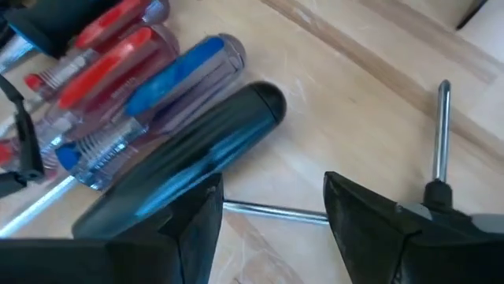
Q: how much distance between gripper fingers and the black-handled screwdriver seen at [46, 24]
I need it in inches.
A: 6.4 inches
Q: Would the gripper have to move left or right to meet the bare silver shaft seen at [439, 169]?
A: Right
